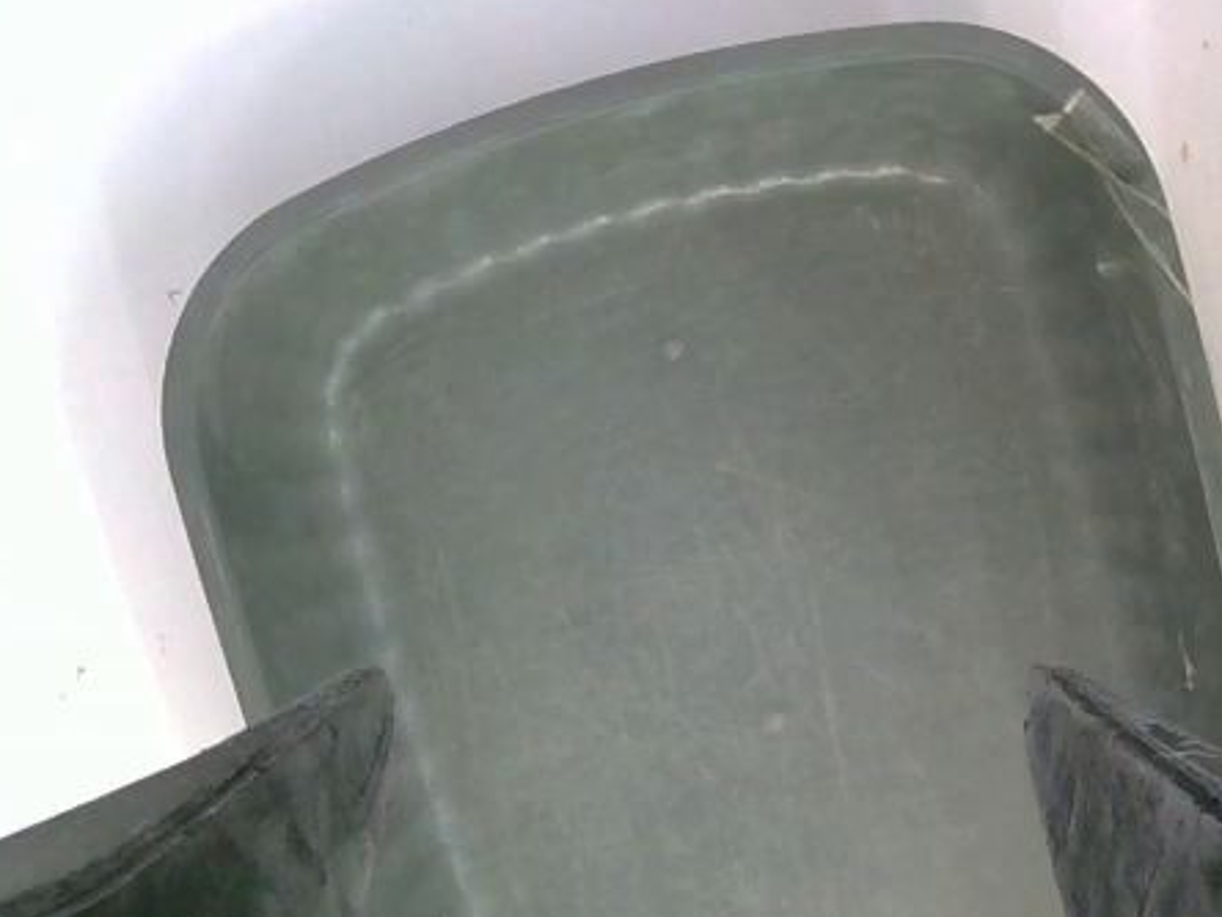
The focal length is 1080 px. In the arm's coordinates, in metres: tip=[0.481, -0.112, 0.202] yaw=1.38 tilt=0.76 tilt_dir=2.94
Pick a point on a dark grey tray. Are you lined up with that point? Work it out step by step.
Dark grey tray: pixel (711, 408)
Going straight down, the gripper lands at: (710, 551)
Error right in the picture ~ 0.001 m
Error up in the picture ~ 0.043 m
Picture right, in the arm's axes = (cos(yaw), sin(yaw)) = (cos(1.38), sin(1.38)) = (0.190, 0.982)
Picture up, in the arm's axes = (-sin(yaw), cos(yaw)) = (-0.982, 0.190)
Move = error right * picture right + error up * picture up = 0.001 * (0.190, 0.982) + 0.043 * (-0.982, 0.190) = (-0.042, 0.009) m
New position = tip + move = (0.481, -0.112) + (-0.042, 0.009) = (0.439, -0.103) m
Length of the move = sqrt((-0.042)**2 + 0.009**2) = 0.043 m
Lined up (within 0.02 m)? 0.043 >= 0.02, so no
